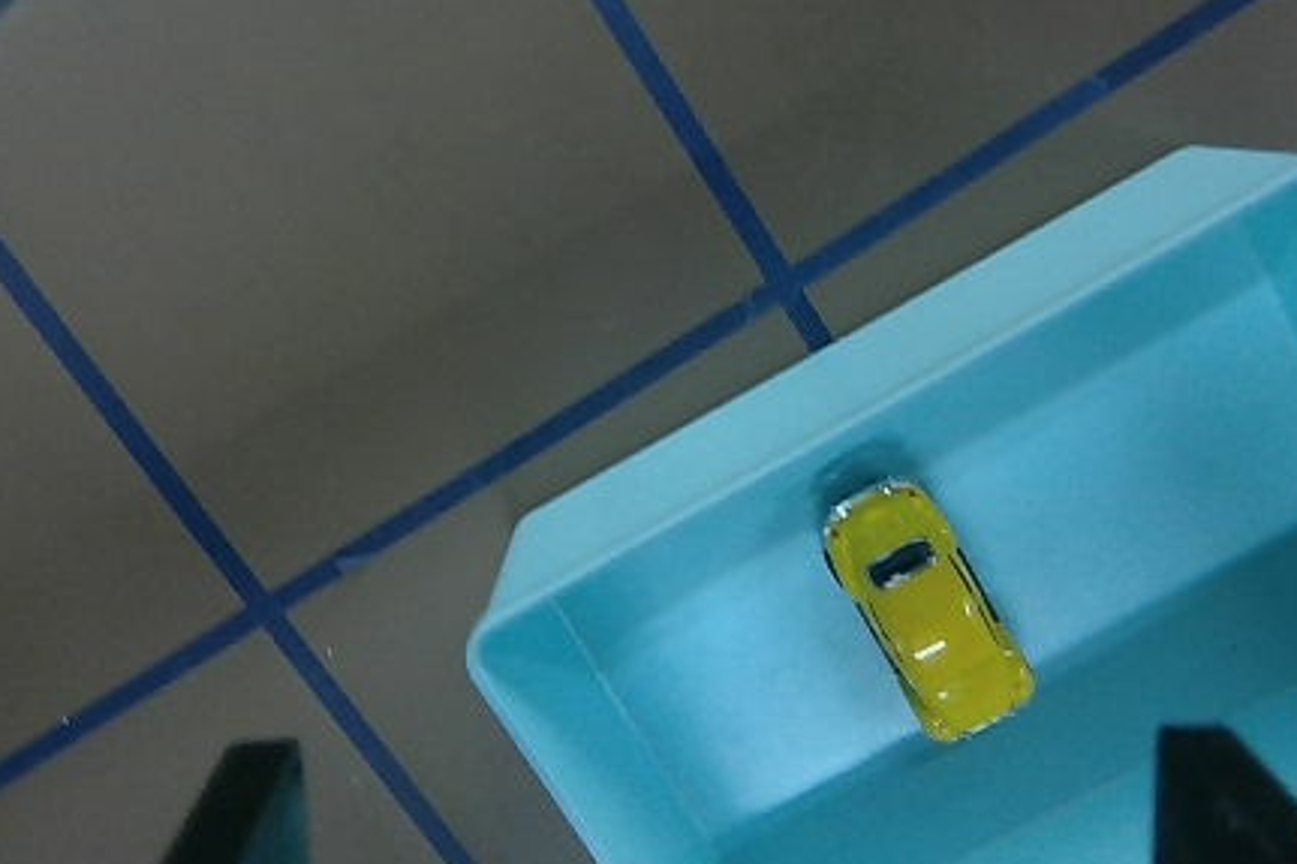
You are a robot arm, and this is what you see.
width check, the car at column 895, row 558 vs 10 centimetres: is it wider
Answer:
no
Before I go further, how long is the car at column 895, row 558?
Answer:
Roughly 10.6 centimetres.
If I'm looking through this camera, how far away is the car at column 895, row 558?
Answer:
Looks like 52.0 centimetres.
